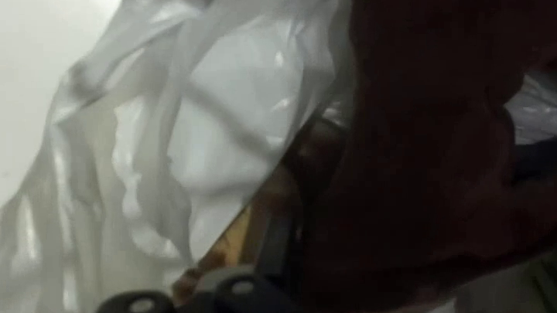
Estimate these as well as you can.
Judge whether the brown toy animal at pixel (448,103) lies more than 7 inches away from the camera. No.
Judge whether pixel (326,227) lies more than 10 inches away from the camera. No.
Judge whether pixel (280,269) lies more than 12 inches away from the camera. No.
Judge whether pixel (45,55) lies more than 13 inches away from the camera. No.
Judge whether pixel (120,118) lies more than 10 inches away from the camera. No.
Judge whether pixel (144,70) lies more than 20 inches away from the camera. No.
